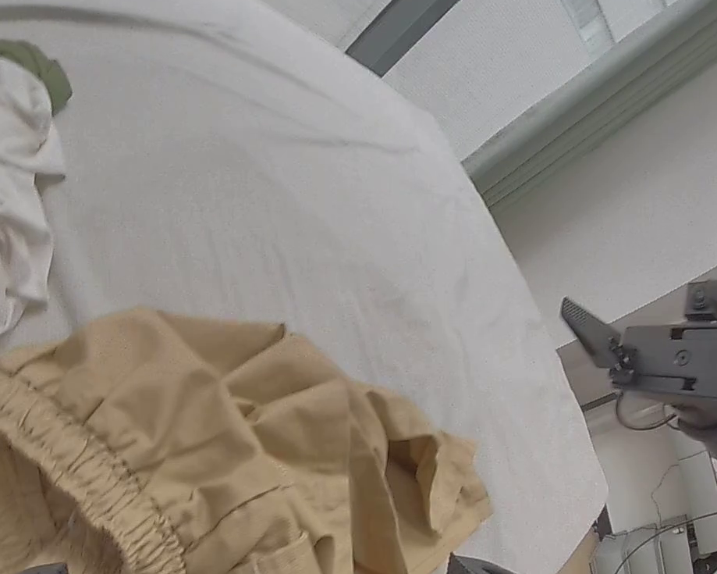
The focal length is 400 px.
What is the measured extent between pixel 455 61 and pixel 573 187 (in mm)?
863

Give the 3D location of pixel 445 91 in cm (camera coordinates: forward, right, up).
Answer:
(156.0, 35.8, 75.3)

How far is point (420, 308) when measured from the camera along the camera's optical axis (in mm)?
578

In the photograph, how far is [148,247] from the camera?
292mm

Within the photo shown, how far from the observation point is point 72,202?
258mm

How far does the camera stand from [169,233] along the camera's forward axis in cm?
31.6

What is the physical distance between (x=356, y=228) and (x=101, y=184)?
1.120 feet

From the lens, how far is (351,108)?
861 mm

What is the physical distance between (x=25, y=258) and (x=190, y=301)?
5.09 inches

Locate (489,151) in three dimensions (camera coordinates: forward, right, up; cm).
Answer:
(179.0, 58.2, 59.4)

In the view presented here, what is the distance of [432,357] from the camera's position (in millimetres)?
529

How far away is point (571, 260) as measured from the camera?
1887 millimetres

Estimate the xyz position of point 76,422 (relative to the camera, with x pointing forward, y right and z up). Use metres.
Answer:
(0.139, -0.121, -0.056)

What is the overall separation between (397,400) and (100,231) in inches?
10.27

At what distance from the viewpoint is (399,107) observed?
1.261 m

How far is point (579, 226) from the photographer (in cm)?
188.3

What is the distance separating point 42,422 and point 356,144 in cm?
70.9

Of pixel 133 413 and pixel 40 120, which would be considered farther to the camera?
pixel 40 120

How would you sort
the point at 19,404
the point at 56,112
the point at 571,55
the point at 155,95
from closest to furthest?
1. the point at 19,404
2. the point at 56,112
3. the point at 155,95
4. the point at 571,55

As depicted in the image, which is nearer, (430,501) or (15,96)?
(15,96)

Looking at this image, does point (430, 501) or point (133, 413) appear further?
point (430, 501)

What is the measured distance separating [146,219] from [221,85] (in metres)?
0.310

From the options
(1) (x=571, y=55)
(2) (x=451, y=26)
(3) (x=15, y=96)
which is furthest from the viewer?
(1) (x=571, y=55)
